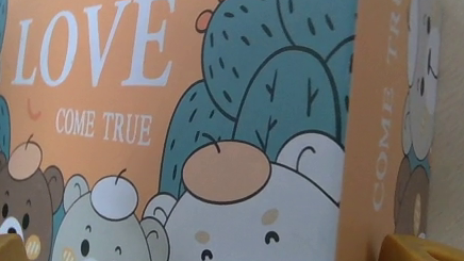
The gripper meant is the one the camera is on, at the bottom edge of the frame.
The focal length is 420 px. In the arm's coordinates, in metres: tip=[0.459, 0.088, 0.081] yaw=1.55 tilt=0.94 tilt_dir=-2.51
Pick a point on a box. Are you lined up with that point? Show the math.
Box: pixel (198, 120)
Where the gripper would land if it went straight down: (200, 254)
Gap right in the picture: about 0.005 m
Gap up in the picture: about 0.028 m
Picture right, in the arm's axes = (cos(yaw), sin(yaw)) = (cos(1.55), sin(1.55)) = (0.021, 1.000)
Picture up, in the arm's axes = (-sin(yaw), cos(yaw)) = (-1.000, 0.021)
Move = gap right * picture right + gap up * picture up = 0.005 * (0.021, 1.000) + 0.028 * (-1.000, 0.021) = (-0.028, 0.006) m
Target = tip + move = (0.459, 0.088) + (-0.028, 0.006) = (0.431, 0.094) m
Length of the move = sqrt((-0.028)^2 + 0.006^2) = 0.029 m
Lined up (within 0.02 m)? 0.029 >= 0.02, so no
